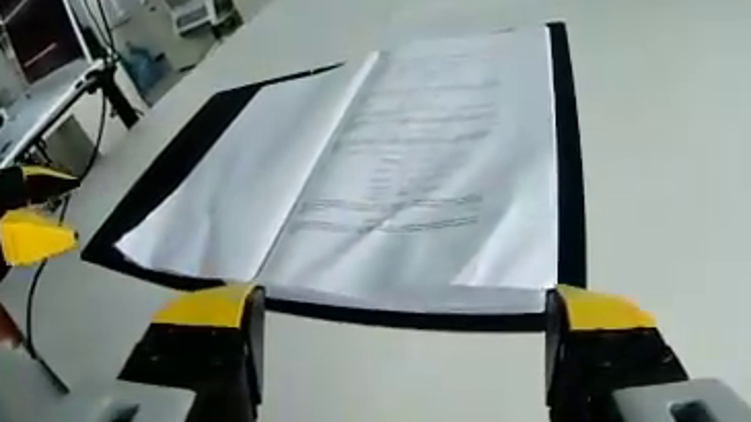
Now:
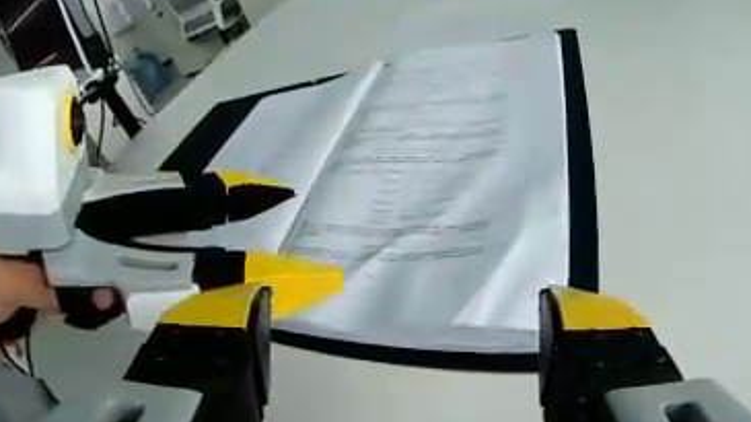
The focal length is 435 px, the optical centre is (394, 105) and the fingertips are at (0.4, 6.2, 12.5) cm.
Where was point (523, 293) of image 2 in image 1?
[516, 258]
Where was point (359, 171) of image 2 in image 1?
[358, 152]
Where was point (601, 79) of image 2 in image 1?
[588, 69]
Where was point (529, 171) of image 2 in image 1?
[520, 151]
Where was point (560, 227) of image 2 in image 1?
[549, 199]
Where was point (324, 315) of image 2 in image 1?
[326, 284]
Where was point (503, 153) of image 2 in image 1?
[495, 134]
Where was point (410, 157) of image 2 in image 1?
[407, 138]
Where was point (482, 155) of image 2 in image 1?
[475, 136]
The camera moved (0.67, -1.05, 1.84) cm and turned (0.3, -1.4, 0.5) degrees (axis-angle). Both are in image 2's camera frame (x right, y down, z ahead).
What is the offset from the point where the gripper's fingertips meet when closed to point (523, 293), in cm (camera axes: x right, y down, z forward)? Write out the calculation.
Match in image 1: (516, 258)
Lens distortion: too large to triangulate
Depth by eye ~ 18.0 cm
Right of the camera ~ 5.9 cm
Down from the camera ~ 8.6 cm
From the fingertips = (right, down, depth) - fingertips = (5.9, 8.6, 18.0) - (0.4, 6.2, 12.5) = (5.5, 2.4, 5.5) cm
Would the fingertips close on that exact spot? no
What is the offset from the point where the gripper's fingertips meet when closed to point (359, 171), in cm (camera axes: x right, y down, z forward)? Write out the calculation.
Match in image 1: (358, 152)
Lens distortion: small
Without the rotation = (358, 152) rotated by (-0.3, 1.4, -0.5) degrees = (369, 154)
Disparity in y = 154 - 171 = -17 px
Pixels from centre = 154 - 105 = 49 px
Depth = (focal length * move down - pixels from centre * move ahead) / disparity = (435 * (-1.05) - 49 * 1.84) / (-17) = (-456.75 - 90.16) / (-17) = -546.91 / (-17) = 32.2 cm
Right of the camera ~ -2.7 cm
Down from the camera ~ 5.0 cm
From the fingertips = (right, down, depth) - fingertips = (-2.7, 5.0, 32.2) - (0.4, 6.2, 12.5) = (-3.1, -1.2, 19.7) cm
Would the fingertips close on that exact spot? no
